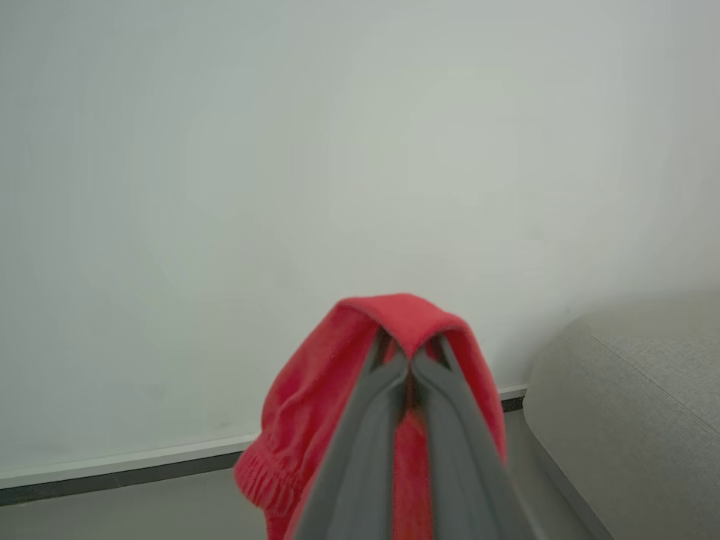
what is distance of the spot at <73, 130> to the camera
44 cm
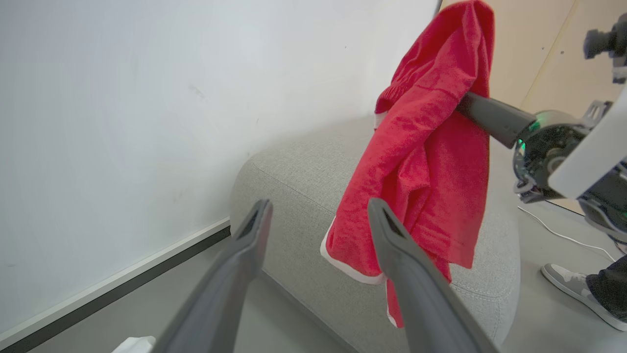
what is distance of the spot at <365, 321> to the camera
39 cm
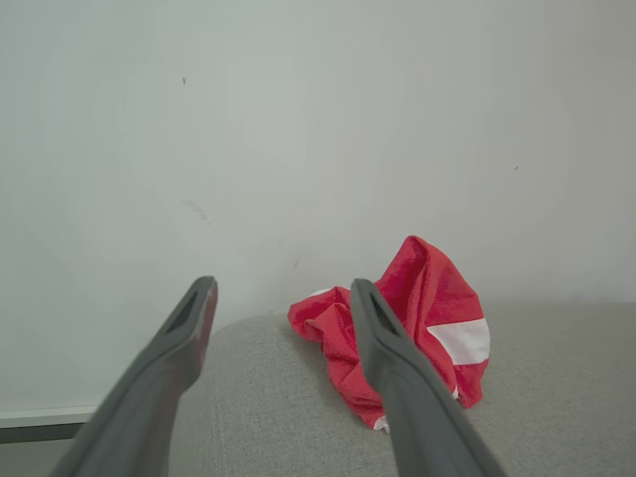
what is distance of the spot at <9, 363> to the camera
45 cm
